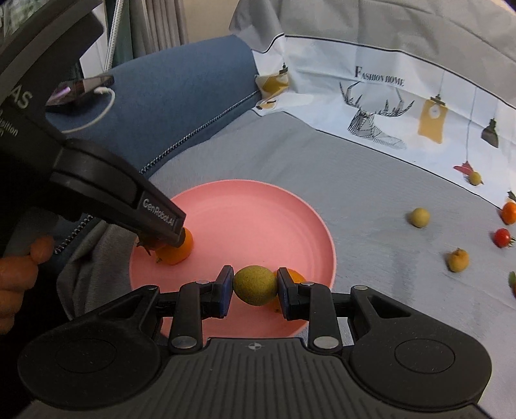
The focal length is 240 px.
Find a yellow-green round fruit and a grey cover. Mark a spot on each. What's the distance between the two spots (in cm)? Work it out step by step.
Yellow-green round fruit: at (255, 285), depth ≈ 12.3 cm
Grey cover: at (362, 191), depth ≈ 31.7 cm
Gap in the image plane ≈ 16.7 cm
Depth gap = 31.7 - 12.3 = 19.4 cm
Total distance = sqrt(gap in the image plane^2 + depth gap^2) = sqrt(16.7^2 + 19.4^2) = 25.6 cm
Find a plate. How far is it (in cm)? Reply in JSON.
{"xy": [241, 224], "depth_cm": 26.6}
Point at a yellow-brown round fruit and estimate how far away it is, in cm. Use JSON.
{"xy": [457, 259], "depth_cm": 21.0}
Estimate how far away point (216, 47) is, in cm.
40.7
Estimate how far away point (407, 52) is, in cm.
36.1
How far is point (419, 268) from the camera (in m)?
0.225
